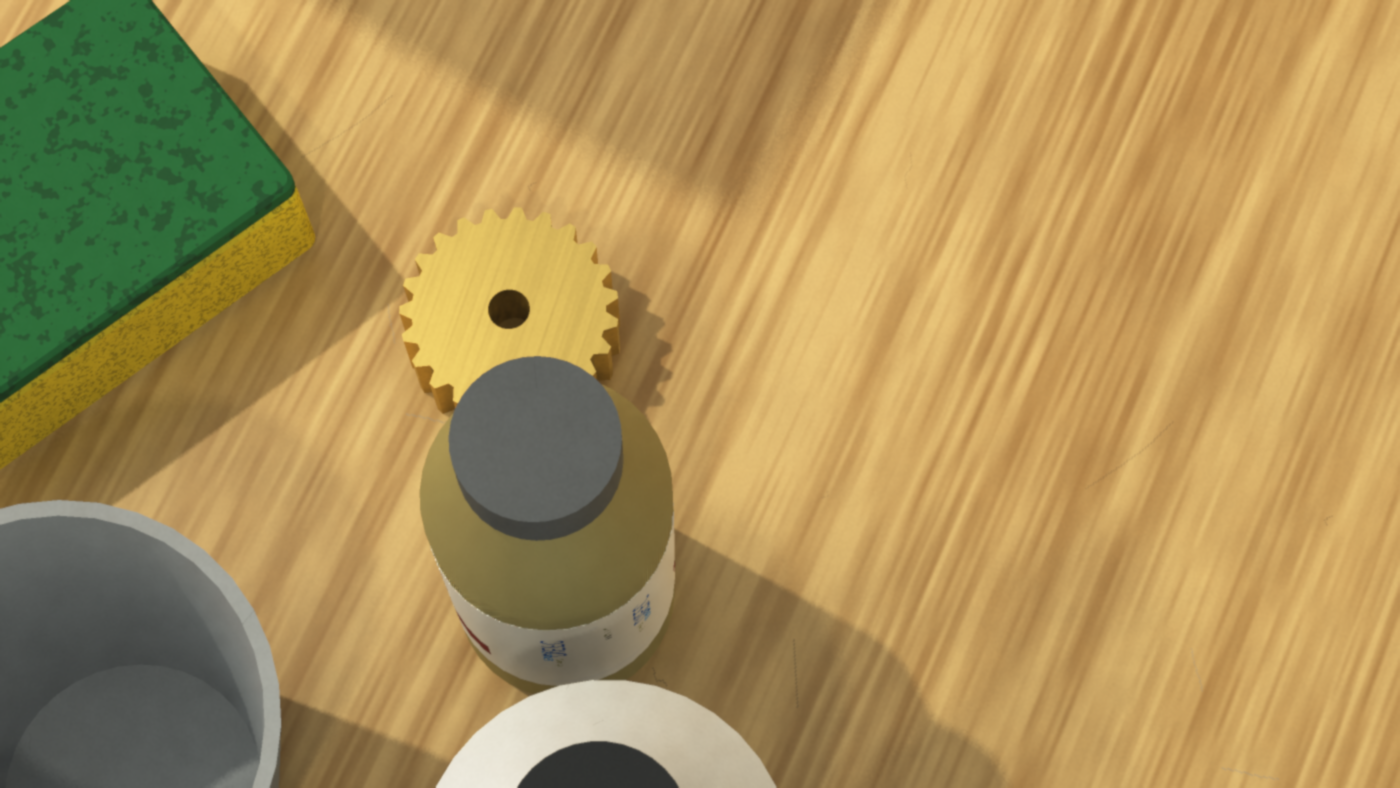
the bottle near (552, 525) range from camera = 430mm
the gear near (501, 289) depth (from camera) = 544mm
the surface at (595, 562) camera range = 450mm
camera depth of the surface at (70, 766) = 527mm
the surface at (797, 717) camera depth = 535mm
